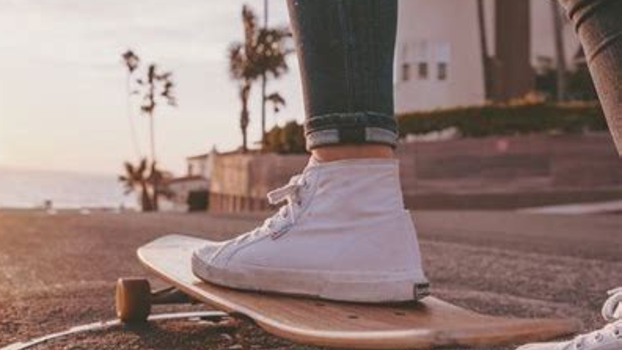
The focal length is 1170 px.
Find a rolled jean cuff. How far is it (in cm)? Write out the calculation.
Location: (351, 131)
Edge pixels: (305, 132), (396, 129)
Apparent size = √((396 - 305)² + (132 - 129)²) = 91 px
Actual size ≈ 10.7 cm
Depth = focal length · actual size / apparent size = 1170 · 10.7 / 91 = 137.6 cm
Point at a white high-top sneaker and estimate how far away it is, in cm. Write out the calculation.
Location: (329, 239)
Edge pixels: (193, 261), (410, 223)
Apparent size = √((410 - 193)² + (261 - 223)²) = 220 px
Actual size ≈ 25.8 cm
Depth = focal length · actual size / apparent size = 1170 · 25.8 / 220 = 137.2 cm
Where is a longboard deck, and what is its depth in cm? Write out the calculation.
Location: (346, 316)
Edge pixels: (142, 262), (572, 331)
Apparent size = √((572 - 142)² + (331 - 262)²) = 436 px
Actual size ≈ 46.4 cm
Depth = focal length · actual size / apparent size = 1170 · 46.4 / 436 = 124.5 cm
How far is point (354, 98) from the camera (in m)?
1.363
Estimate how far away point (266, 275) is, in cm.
141.4
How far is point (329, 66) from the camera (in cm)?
137.7
